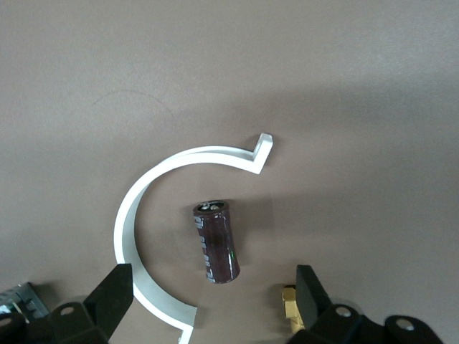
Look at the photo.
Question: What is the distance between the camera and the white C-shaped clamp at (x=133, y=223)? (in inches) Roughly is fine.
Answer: 9 inches.

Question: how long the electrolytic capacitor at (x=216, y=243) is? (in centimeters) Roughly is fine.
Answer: 7 centimeters.

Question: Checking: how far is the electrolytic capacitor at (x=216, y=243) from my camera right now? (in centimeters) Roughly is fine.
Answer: 21 centimeters.

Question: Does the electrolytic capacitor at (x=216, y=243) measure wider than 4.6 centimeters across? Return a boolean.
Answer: False

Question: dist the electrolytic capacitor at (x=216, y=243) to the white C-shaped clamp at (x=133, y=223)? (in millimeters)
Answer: 79 millimeters.

